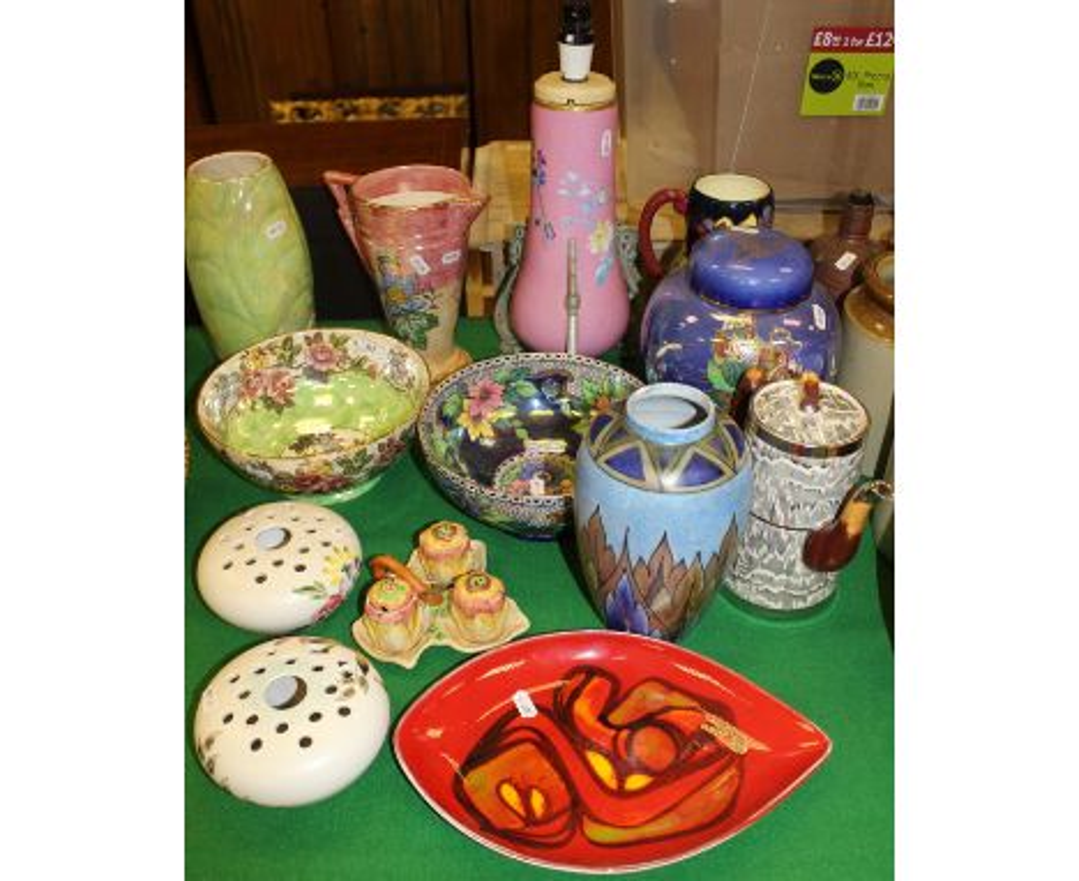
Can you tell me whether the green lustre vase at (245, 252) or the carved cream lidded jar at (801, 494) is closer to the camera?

The carved cream lidded jar

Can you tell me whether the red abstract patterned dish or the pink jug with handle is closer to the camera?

The red abstract patterned dish

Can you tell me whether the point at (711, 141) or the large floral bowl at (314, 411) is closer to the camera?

The large floral bowl at (314, 411)

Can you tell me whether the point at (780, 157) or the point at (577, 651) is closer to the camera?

The point at (577, 651)

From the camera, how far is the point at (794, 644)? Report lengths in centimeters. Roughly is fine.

149 cm

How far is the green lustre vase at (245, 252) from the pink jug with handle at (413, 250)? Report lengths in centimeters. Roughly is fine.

19 cm

